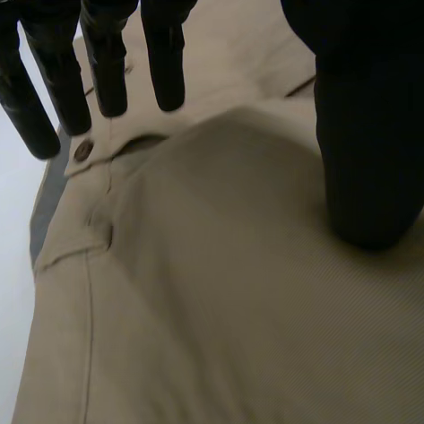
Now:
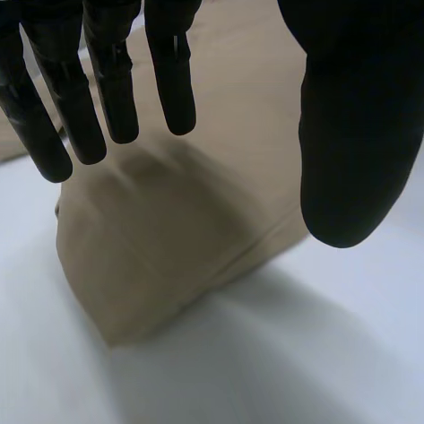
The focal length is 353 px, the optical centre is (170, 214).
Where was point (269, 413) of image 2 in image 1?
out of view
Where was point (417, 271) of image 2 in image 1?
out of view
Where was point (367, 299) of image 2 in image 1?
out of view
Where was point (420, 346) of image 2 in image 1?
out of view
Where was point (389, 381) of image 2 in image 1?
out of view
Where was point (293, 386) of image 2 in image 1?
out of view
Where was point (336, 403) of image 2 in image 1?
out of view
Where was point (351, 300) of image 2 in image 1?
out of view
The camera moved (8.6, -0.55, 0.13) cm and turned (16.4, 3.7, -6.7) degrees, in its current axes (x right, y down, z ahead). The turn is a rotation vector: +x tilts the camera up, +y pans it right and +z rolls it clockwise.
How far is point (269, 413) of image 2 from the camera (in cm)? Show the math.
Same point in image 1: out of view, so can't triangulate
Depth by eye ≈ 13.9 cm
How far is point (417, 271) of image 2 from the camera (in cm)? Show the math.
Same point in image 1: out of view, so can't triangulate
Depth by eye ≈ 16.8 cm
